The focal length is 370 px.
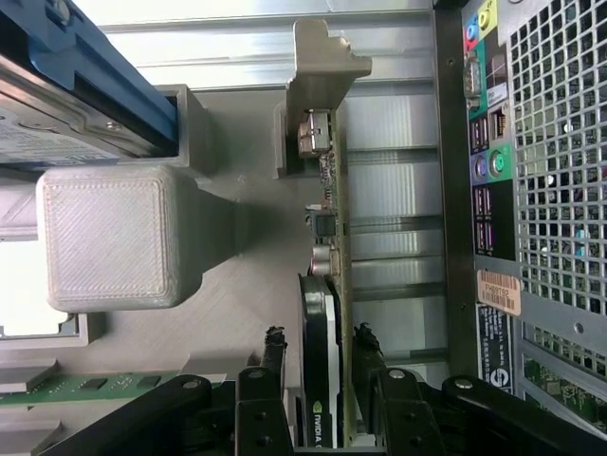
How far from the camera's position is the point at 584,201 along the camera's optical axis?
0.125 meters

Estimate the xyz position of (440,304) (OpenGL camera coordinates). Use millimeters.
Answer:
(81, -42, -219)

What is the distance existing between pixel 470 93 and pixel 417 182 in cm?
5.4

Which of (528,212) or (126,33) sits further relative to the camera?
(126,33)

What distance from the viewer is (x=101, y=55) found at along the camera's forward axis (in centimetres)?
10.4

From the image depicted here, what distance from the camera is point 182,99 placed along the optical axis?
17.0cm

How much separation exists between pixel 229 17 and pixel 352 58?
156 mm

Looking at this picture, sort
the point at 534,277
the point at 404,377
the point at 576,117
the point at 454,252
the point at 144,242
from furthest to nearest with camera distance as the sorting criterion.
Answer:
the point at 454,252, the point at 534,277, the point at 576,117, the point at 404,377, the point at 144,242

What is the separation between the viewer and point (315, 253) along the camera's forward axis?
5.70 inches

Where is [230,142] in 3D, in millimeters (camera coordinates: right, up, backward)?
(-40, 50, -211)

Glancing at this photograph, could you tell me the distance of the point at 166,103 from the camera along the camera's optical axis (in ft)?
0.523

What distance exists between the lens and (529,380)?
0.640 ft

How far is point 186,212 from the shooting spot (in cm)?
7.5

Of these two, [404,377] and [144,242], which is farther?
[404,377]

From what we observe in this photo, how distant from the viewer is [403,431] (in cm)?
7.6

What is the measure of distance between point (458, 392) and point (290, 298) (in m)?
0.128
